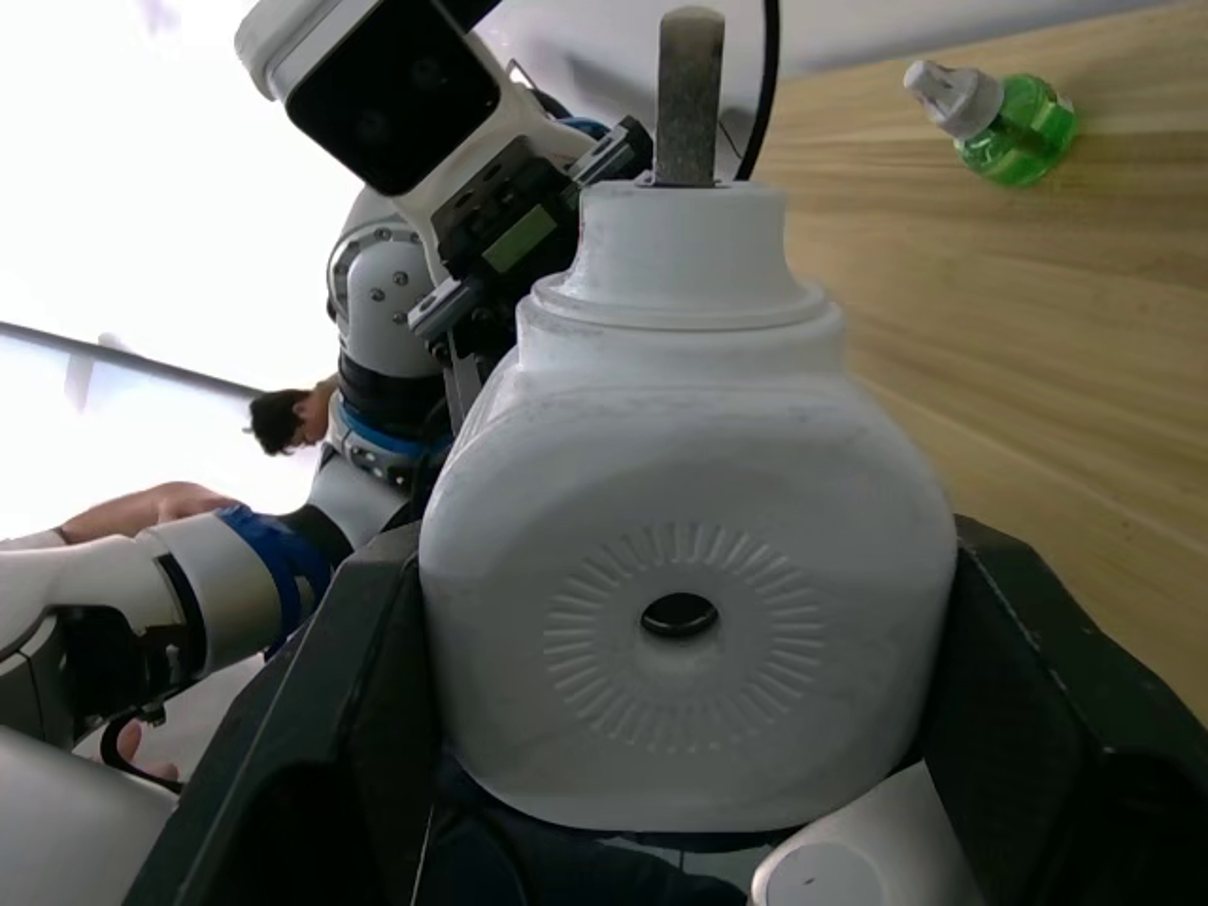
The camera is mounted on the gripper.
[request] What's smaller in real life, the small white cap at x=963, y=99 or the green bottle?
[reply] the small white cap
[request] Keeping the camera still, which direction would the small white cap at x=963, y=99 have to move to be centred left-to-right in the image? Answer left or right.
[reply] left
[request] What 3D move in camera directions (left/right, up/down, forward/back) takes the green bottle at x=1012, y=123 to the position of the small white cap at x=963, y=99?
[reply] left 2.5 cm, then up 0.8 cm, then back 0.6 cm
